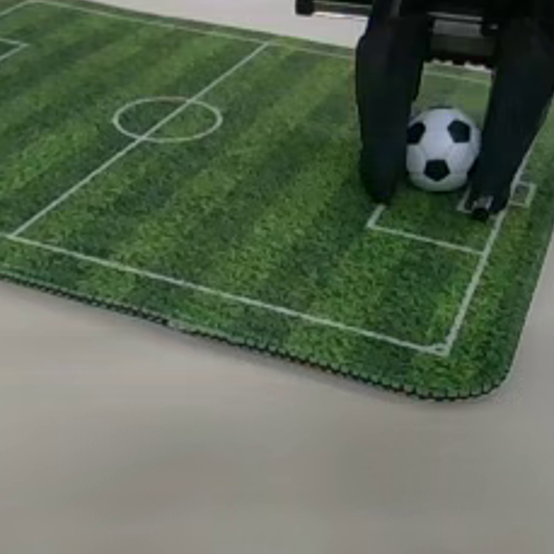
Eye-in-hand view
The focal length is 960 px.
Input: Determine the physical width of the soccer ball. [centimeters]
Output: 1.8 centimetres
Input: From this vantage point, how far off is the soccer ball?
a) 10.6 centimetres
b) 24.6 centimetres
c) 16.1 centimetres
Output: b
